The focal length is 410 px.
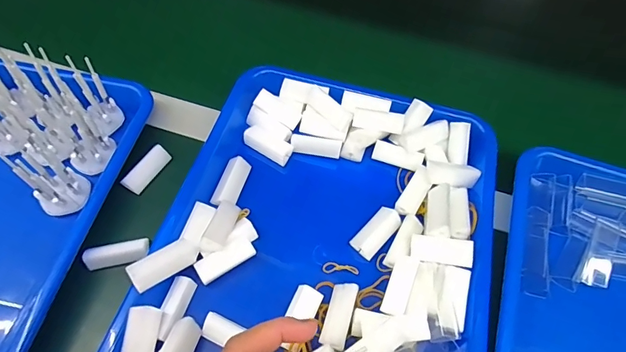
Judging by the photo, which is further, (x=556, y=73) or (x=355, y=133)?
(x=556, y=73)

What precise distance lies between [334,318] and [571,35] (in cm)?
92.6

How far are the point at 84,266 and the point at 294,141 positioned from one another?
19.7cm

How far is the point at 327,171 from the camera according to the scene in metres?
0.395

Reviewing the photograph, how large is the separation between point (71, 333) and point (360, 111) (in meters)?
0.295

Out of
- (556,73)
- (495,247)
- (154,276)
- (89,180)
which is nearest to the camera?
(154,276)

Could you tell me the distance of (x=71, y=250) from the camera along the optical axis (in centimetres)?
30.1

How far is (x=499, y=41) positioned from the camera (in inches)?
39.30

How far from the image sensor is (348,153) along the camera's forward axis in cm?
37.6

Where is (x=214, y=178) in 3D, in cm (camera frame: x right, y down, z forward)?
(-8.6, 0.3, 35.7)

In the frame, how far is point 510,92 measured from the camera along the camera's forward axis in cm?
99.7

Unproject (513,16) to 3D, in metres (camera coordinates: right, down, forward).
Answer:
(0.474, -0.377, 0.969)

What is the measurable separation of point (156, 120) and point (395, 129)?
22.1 centimetres

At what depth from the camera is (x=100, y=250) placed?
0.323 m

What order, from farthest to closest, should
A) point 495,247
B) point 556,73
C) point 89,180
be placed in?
1. point 556,73
2. point 89,180
3. point 495,247

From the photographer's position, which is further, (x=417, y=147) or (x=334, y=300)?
(x=417, y=147)

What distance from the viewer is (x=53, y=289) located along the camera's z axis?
0.938ft

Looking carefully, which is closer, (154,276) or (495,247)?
(154,276)

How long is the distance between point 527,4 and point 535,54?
0.375 feet

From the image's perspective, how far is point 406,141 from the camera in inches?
14.53

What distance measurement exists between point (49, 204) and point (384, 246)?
0.276m

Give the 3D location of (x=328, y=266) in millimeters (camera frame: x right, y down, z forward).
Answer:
(13, 73, 329)

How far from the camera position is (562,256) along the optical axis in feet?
1.119
